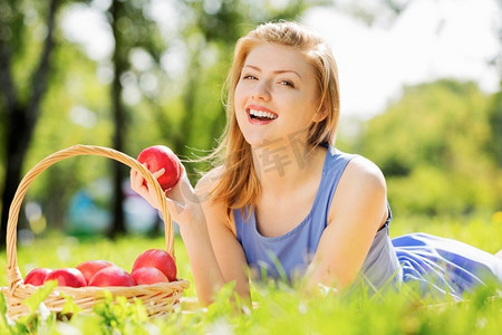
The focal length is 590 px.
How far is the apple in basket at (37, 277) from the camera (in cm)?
250.4
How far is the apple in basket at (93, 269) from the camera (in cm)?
259.2
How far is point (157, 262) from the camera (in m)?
2.469
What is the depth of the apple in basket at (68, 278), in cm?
235.7
